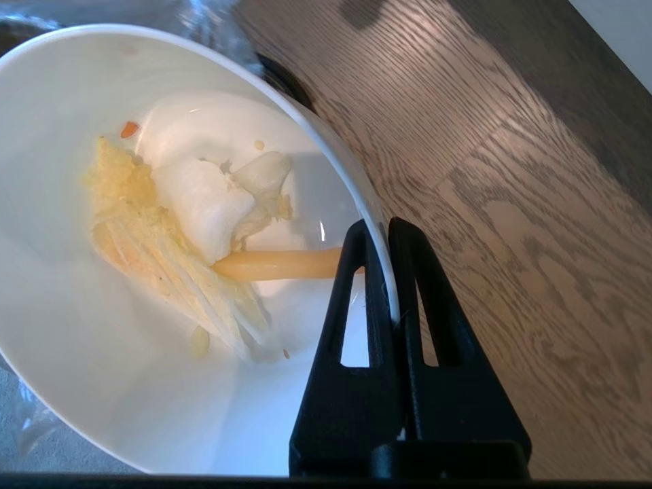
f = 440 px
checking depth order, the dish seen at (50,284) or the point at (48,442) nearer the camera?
It looks like the dish seen at (50,284) is nearer.
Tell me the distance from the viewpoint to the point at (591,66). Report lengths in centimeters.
Close to 45.0 cm.
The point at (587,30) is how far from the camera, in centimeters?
Approximately 44.1 cm.
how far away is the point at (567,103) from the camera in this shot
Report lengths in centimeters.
About 46.3 cm.
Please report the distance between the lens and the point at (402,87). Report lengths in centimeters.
It's roughly 49.2 cm from the lens.
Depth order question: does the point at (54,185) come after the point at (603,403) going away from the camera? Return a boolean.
false
